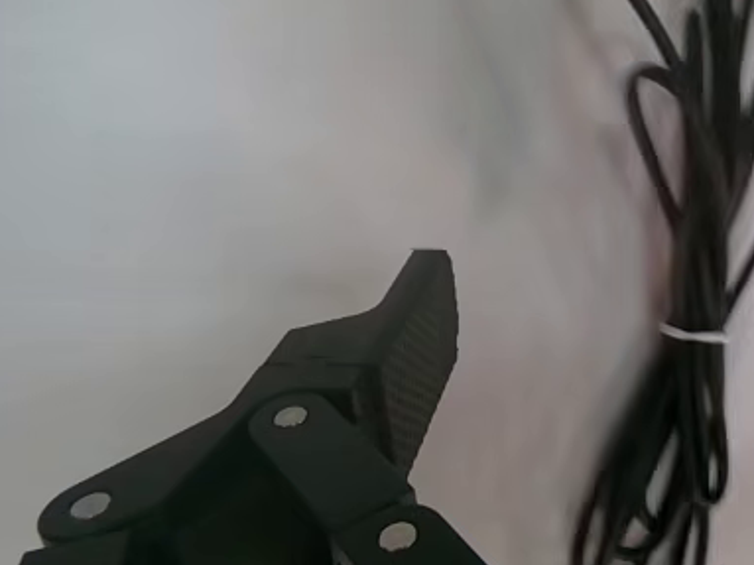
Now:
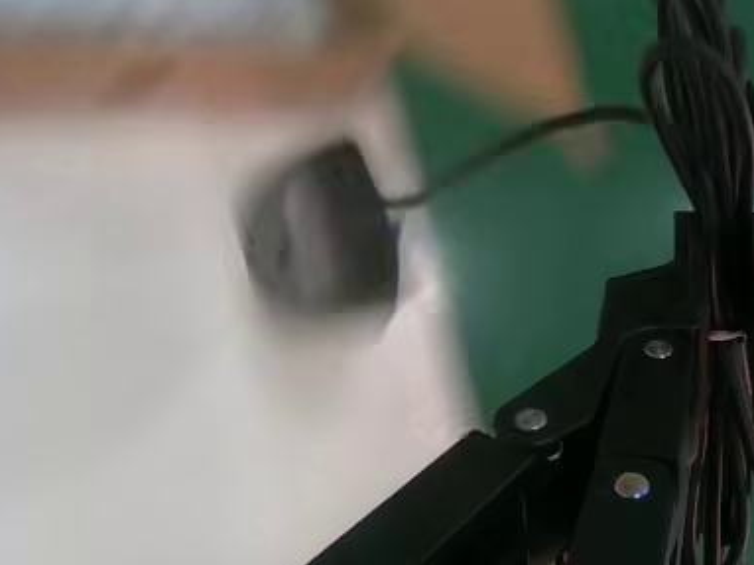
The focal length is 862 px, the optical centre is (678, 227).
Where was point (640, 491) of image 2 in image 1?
on the gripper
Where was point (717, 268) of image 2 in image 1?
on the gripper
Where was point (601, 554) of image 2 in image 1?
on the gripper
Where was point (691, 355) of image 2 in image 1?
on the gripper
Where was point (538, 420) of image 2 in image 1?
on the gripper
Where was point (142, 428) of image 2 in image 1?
out of view
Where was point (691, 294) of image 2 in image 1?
on the gripper
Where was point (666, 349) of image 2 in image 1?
on the gripper
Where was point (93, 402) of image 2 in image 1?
out of view
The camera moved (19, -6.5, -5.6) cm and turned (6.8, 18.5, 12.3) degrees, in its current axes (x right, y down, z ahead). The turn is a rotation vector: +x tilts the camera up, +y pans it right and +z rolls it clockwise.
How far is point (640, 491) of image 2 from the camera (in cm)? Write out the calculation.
In image 1: it moves with the camera, so can't triangulate
Depth ≈ 8.8 cm
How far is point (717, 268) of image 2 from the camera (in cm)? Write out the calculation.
In image 1: it moves with the camera, so can't triangulate
Depth ≈ 14.7 cm
